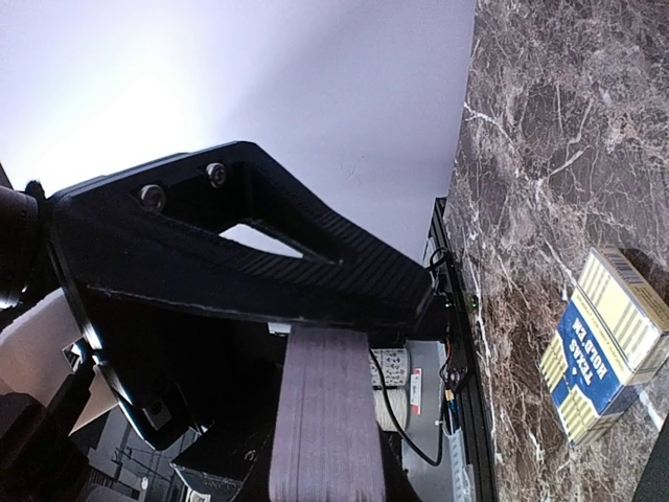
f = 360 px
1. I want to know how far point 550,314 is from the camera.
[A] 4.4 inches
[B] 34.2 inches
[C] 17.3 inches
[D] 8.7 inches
[D] 8.7 inches
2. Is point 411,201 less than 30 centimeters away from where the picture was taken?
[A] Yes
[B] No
[B] No
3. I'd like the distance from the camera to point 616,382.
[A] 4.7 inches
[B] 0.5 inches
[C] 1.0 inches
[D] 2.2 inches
[A] 4.7 inches
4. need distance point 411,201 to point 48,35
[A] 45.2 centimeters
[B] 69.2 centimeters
[B] 69.2 centimeters
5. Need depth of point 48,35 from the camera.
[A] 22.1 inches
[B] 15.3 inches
[B] 15.3 inches
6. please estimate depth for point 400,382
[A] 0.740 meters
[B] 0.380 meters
[A] 0.740 meters
